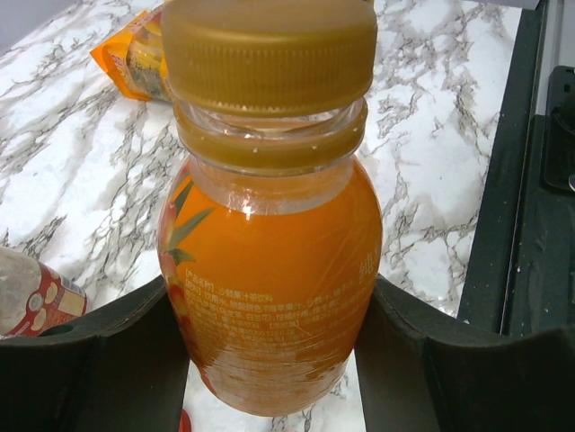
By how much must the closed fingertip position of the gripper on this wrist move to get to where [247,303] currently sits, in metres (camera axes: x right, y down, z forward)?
(-0.003, -0.001, -0.074)

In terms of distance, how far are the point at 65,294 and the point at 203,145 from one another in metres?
0.270

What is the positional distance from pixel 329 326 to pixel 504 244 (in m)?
0.295

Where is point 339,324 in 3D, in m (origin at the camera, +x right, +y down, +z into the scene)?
(0.012, 0.026, 0.087)

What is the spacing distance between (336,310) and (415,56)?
1.567ft

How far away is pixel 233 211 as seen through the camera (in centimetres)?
7.2

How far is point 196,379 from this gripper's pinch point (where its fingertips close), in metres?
0.167

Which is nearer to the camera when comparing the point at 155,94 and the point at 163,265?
the point at 163,265

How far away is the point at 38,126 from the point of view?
436 millimetres

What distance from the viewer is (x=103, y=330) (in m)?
0.075

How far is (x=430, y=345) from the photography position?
62 mm

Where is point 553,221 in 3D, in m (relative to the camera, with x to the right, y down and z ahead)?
(0.242, 0.001, 0.319)

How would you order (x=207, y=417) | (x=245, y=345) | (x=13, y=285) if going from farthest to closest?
(x=207, y=417) > (x=13, y=285) > (x=245, y=345)

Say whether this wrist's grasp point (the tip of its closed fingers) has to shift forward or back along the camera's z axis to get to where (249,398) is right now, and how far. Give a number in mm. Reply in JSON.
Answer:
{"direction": "back", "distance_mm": 40}

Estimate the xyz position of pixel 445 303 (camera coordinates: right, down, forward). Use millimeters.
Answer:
(126, 68, 284)

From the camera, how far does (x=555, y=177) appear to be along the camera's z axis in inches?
13.35

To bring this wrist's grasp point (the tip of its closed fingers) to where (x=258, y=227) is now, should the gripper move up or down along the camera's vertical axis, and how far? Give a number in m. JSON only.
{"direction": "up", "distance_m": 0.017}

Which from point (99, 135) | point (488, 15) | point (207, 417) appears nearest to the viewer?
point (207, 417)

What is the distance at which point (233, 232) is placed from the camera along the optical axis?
0.072 metres

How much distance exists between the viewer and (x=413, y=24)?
1.665ft

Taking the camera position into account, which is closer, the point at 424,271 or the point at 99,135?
the point at 424,271

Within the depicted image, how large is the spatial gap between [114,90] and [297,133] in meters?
0.496

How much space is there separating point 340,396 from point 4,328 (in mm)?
230

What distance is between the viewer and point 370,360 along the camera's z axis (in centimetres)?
10.7

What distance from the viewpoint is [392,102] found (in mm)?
419

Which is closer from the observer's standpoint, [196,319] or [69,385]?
[69,385]

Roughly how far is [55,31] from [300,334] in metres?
0.697
